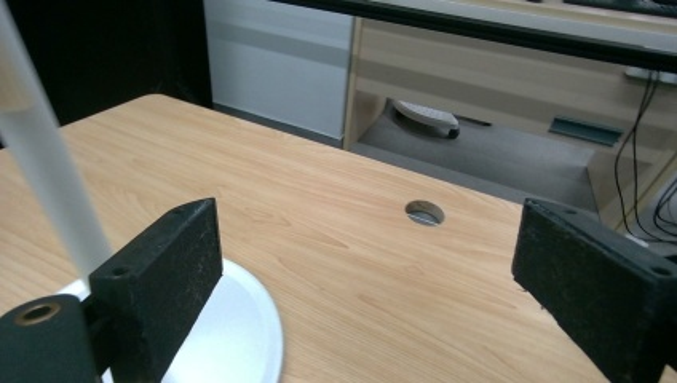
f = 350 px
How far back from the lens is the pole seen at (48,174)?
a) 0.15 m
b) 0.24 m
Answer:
a) 0.15 m
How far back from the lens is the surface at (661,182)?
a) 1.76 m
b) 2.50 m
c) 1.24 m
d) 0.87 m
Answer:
c) 1.24 m
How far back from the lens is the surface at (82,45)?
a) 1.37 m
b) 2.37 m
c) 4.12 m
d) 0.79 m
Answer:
a) 1.37 m
